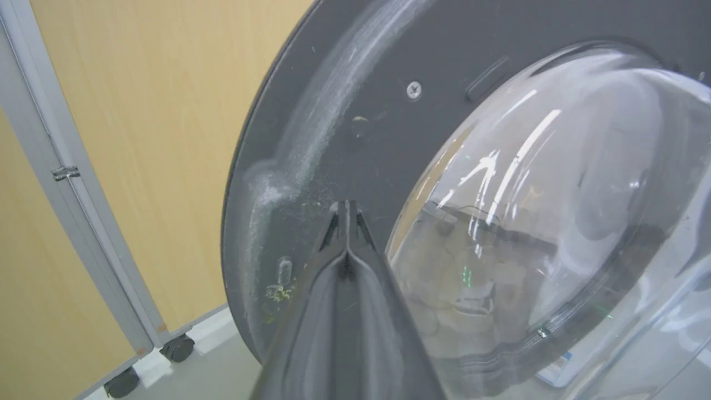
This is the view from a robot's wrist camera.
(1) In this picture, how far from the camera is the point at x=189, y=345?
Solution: I'd say 0.634 meters.
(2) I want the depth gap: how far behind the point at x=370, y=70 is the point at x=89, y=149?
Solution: Depth difference is 0.303 meters.
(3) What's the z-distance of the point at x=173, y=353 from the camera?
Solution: 0.614 meters from the camera.
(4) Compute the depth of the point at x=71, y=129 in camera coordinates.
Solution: Maybe 0.390 meters.
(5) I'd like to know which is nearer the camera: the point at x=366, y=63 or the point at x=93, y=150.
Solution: The point at x=366, y=63 is closer.
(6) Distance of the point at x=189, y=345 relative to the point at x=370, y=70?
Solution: Best guess: 0.780 meters.
